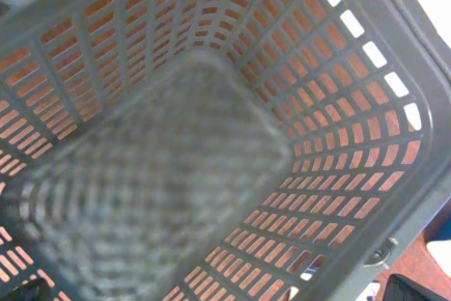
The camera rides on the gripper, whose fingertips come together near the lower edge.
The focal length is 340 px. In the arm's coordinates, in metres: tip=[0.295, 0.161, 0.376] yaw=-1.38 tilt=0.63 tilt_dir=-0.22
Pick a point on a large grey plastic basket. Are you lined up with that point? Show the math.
Large grey plastic basket: at (64, 65)
Going straight down, the gripper lands at: (142, 231)
Offset right in the picture ≈ -0.079 m
Offset up in the picture ≈ 0.146 m
Picture right, in the arm's axes = (cos(yaw), sin(yaw)) = (cos(-1.38), sin(-1.38)) = (0.190, -0.982)
Picture up, in the arm's axes = (-sin(yaw), cos(yaw)) = (0.982, 0.190)
Move = offset right × picture right + offset up × picture up = -0.079 × (0.190, -0.982) + 0.146 × (0.982, 0.190) = (0.128, 0.105) m
Goal = tip + move = (0.295, 0.161) + (0.128, 0.105) = (0.423, 0.266) m
Length of the move = √(0.128² + 0.105²) = 0.166 m
Lined up (within 0.02 m)? 0.166 ≥ 0.02, so no
